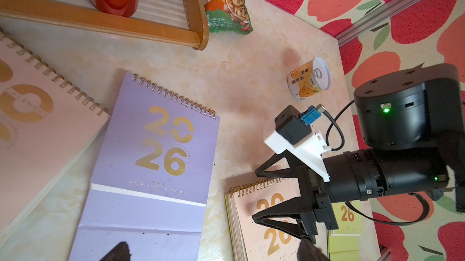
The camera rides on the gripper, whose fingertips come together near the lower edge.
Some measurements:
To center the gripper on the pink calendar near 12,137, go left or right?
Left

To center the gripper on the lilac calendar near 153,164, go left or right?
Left

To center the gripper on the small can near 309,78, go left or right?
Right

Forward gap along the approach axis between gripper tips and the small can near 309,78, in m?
Approx. 0.351 m

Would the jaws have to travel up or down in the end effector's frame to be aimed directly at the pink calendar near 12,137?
Up

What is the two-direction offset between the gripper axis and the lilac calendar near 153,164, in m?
Left: 0.075 m / down: 0.030 m

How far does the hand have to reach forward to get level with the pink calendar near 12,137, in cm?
Approx. 8.6 cm

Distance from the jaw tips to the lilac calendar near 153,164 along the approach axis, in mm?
Approx. 132 mm

